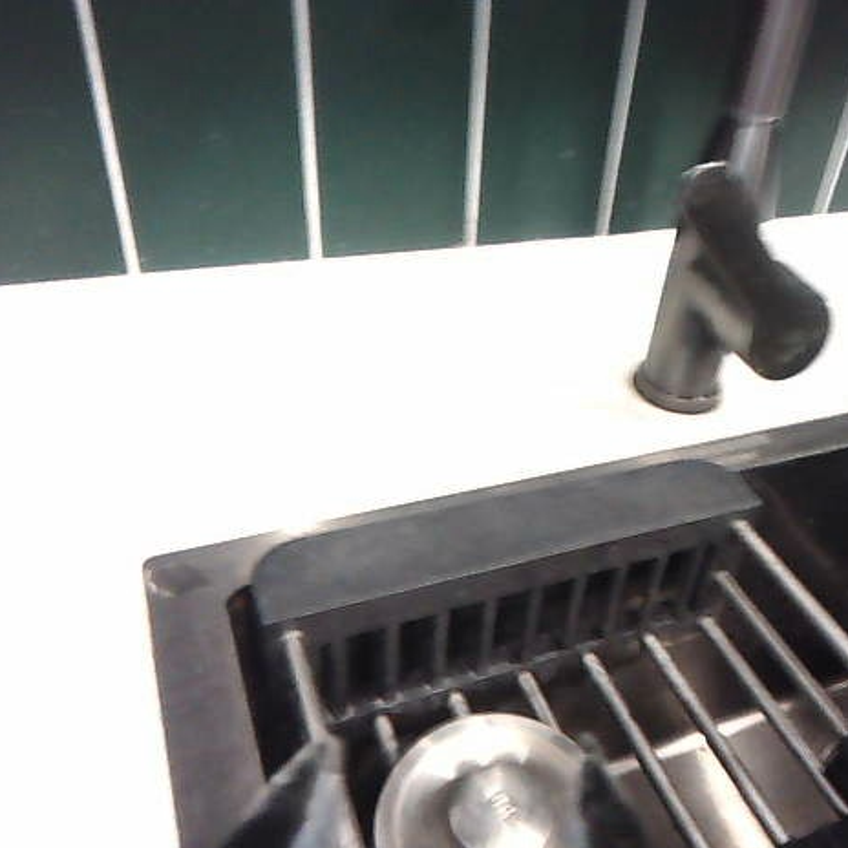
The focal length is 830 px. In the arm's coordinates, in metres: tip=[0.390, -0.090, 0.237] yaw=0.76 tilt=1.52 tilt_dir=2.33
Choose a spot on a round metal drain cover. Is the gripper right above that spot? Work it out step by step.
Round metal drain cover: pixel (485, 805)
Where the gripper would land: below the image
Error right in the image ≈ -0.002 m
Error up in the image ≈ 0.119 m
Image right, in the arm's axes = (cos(yaw), sin(yaw)) = (cos(0.76), sin(0.76)) = (0.725, 0.689)
Image up, in the arm's axes = (-sin(yaw), cos(yaw)) = (-0.689, 0.725)
Move = error right × image right + error up × image up = -0.002 × (0.725, 0.689) + 0.119 × (-0.689, 0.725) = (-0.083, 0.085) m
New position = tip + move = (0.390, -0.090) + (-0.083, 0.085) = (0.307, -0.005) m
Distance to move = √((-0.083)² + 0.085²) = 0.119 m
Lined up (within 0.02 m)? 0.119 ≥ 0.02, so no
